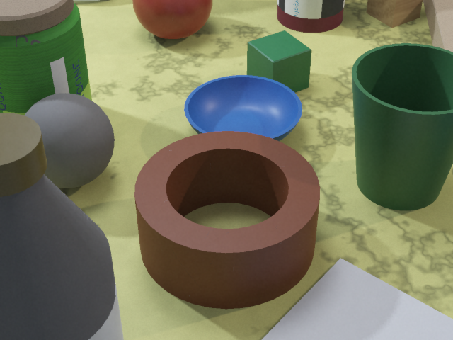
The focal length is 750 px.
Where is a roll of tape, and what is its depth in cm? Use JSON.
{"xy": [227, 253], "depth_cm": 41.9}
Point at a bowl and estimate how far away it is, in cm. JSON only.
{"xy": [243, 106], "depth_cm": 60.4}
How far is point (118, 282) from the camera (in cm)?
46.6
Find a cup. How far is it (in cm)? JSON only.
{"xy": [400, 137], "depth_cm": 46.8}
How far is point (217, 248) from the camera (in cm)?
42.2
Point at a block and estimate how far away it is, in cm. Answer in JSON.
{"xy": [280, 60], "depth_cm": 59.8}
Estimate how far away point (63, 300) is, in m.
0.268
